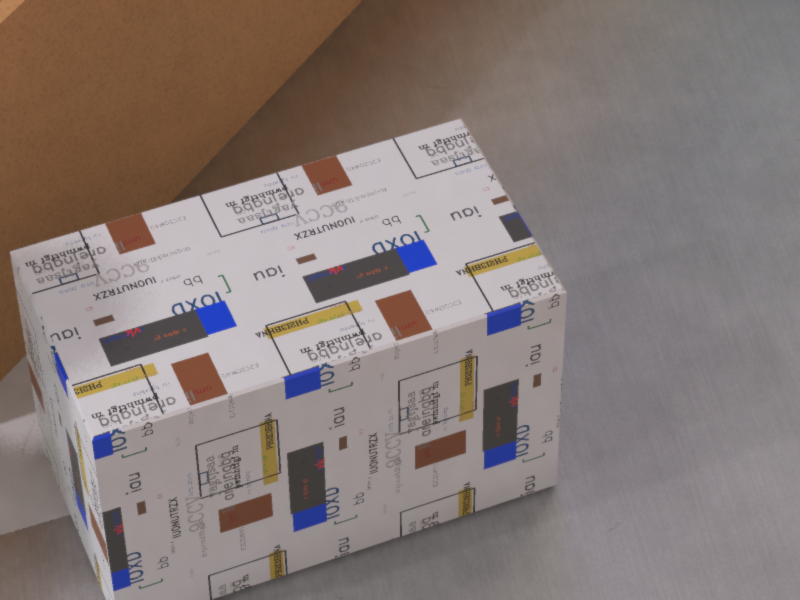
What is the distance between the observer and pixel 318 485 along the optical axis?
0.727m

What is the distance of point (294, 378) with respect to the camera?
0.692m

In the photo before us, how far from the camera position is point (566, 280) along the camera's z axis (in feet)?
2.692

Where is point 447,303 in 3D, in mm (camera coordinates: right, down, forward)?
(12, 1, 707)

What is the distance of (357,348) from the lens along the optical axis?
697 mm

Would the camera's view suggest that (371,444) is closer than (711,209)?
Yes

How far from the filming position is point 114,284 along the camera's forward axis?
2.336ft

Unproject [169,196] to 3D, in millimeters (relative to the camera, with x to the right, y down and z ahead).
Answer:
(-69, -31, 840)

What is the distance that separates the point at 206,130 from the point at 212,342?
15.8 centimetres

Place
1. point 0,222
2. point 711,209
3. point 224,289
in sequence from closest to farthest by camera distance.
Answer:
point 224,289 → point 0,222 → point 711,209

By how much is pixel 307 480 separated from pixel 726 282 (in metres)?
0.161

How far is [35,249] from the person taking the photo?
0.720 m

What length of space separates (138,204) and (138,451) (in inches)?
5.98

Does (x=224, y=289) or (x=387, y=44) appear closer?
(x=224, y=289)

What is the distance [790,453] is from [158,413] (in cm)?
19.2

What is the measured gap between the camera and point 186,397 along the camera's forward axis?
68.7 cm

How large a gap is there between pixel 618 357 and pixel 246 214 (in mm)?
131

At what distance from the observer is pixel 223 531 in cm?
72.5

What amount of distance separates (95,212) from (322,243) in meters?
0.108

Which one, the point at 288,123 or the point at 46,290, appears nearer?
the point at 46,290

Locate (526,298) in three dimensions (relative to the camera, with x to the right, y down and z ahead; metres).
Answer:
(0.032, 0.000, 0.708)

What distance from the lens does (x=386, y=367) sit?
703 mm

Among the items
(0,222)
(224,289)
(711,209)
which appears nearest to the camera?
(224,289)
